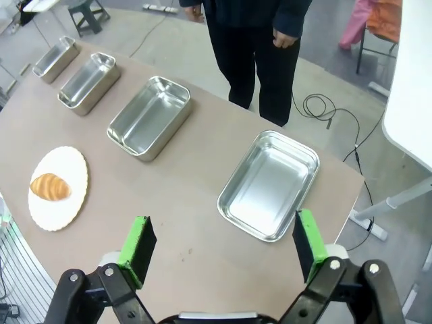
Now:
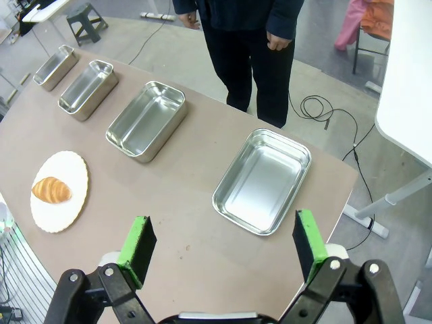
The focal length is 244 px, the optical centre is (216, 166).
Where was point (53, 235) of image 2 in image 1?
[51, 233]
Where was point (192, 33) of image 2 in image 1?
[195, 26]
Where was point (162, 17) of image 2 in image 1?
[165, 9]
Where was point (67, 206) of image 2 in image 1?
[66, 203]
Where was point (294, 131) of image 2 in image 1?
[296, 129]
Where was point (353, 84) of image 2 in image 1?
[356, 84]
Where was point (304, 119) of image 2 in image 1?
[306, 118]
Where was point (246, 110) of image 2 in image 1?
[248, 107]
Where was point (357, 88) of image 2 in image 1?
[360, 88]
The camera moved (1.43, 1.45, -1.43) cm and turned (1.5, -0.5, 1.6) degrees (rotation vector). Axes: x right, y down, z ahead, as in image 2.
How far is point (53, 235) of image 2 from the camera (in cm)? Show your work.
Match in image 1: (51, 233)
Lens distortion: too large to triangulate
Estimated depth ≈ 50.3 cm
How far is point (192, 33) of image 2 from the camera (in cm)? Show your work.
Match in image 1: (195, 26)
Lens distortion: too large to triangulate
Estimated depth ≈ 202.0 cm
